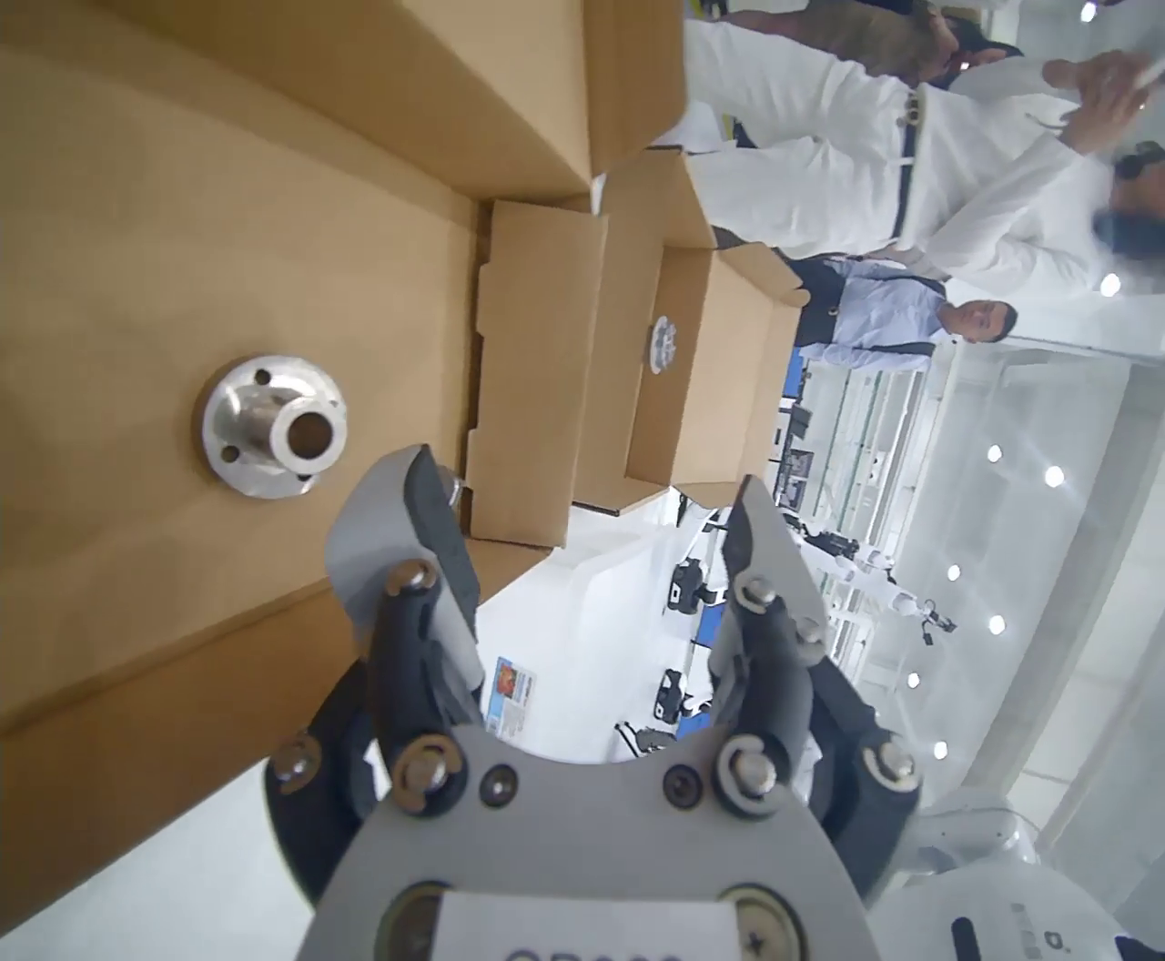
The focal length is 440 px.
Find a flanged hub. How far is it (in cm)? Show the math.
Pixel: (271, 425)
Edges: (220, 480), (324, 371)
Apparent span = √((324 - 220)² + (480 - 371)²) = 151 px
Physical span ≈ 5.7 cm
Distance = focal length · physical span / apparent span = 440 · 5.7 / 151 = 16.6 cm
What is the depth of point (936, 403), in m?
4.30
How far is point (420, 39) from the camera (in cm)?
12.5
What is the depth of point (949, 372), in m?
4.17
